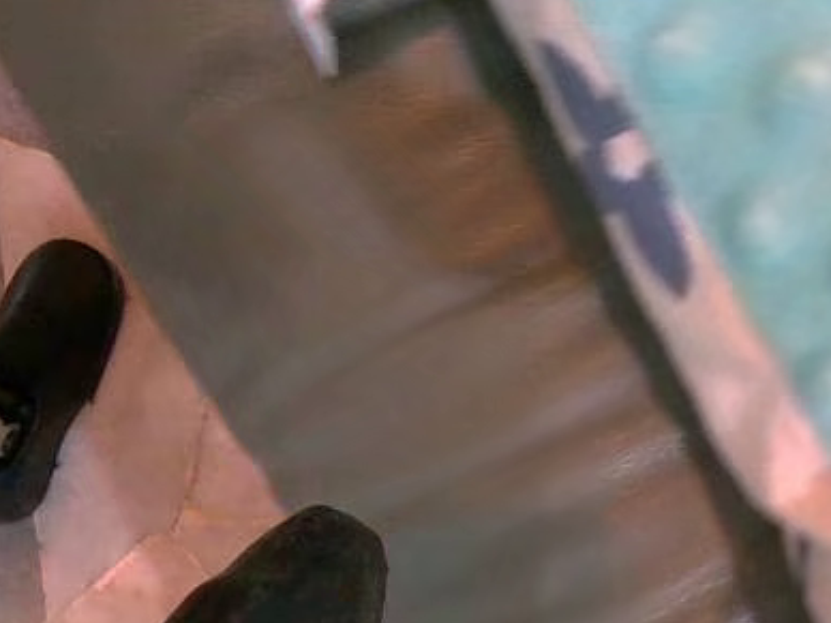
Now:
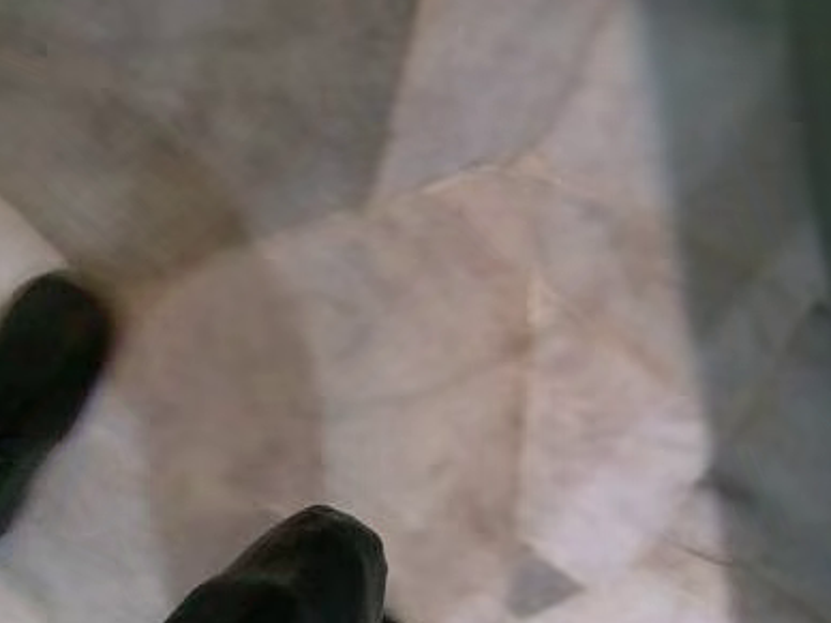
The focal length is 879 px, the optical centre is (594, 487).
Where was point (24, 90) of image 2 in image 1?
out of view
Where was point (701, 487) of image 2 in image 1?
out of view
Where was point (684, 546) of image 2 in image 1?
out of view
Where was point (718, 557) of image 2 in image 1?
out of view
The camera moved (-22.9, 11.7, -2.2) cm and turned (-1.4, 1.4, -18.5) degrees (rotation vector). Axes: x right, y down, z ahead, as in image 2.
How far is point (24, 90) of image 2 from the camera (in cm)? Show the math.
Match in image 1: out of view, so can't triangulate
Depth by eye ≈ 59.3 cm
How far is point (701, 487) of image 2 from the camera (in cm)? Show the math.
Match in image 1: out of view, so can't triangulate
Depth by eye ≈ 68.8 cm
